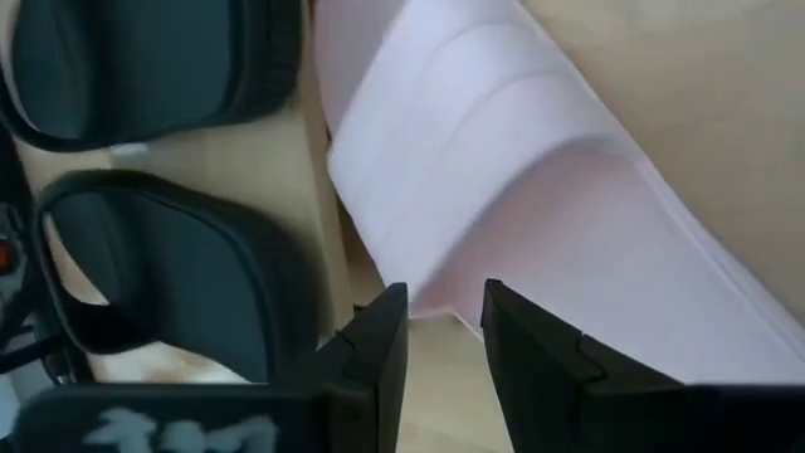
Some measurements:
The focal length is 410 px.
Question: In the camera view, is neither 'the gripper is left of the black slide at (199, 272)' nor 'the black slide at (199, 272) is right of the gripper' false?
A. yes
B. no
Answer: B. no

Question: If the photo were rotated 180 degrees, would the pink slide at (501, 186) be to the right or left of the black slide at (199, 272)?
A. right
B. left
Answer: B. left

Question: If the photo is cropped starting at the lower edge, would the black slide at (199, 272) be removed before the pink slide at (501, 186)?
A. yes
B. no
Answer: A. yes

